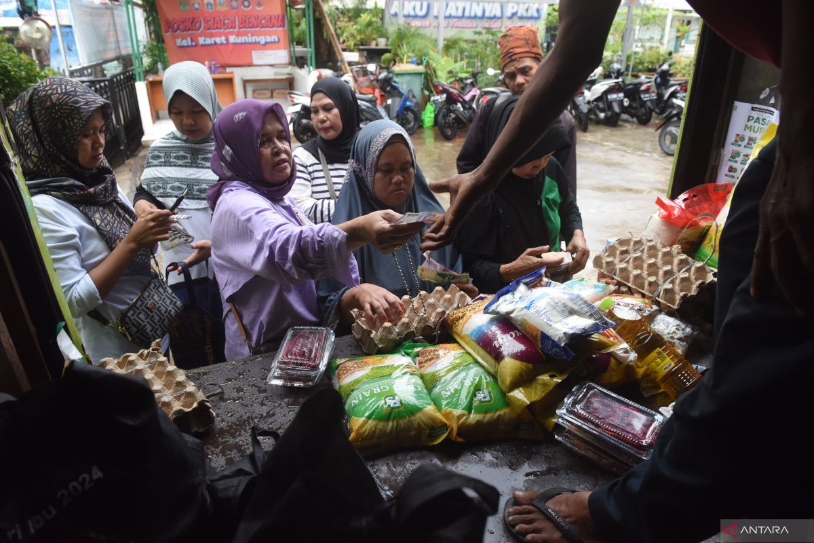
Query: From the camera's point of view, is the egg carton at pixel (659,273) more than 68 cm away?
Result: yes
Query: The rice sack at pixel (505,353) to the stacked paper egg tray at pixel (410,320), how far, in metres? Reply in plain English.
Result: Straight-line distance, the rice sack at pixel (505,353) to the stacked paper egg tray at pixel (410,320): 0.331 m.
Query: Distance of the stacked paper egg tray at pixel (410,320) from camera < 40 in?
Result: no
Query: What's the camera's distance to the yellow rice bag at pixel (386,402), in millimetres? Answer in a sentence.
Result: The estimated depth of the yellow rice bag at pixel (386,402) from the camera is 1121 mm.
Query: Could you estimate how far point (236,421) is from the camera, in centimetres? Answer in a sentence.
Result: From the viewpoint of this photo, point (236,421) is 121.6 cm away.
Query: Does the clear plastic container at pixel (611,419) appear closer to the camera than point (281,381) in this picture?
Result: yes
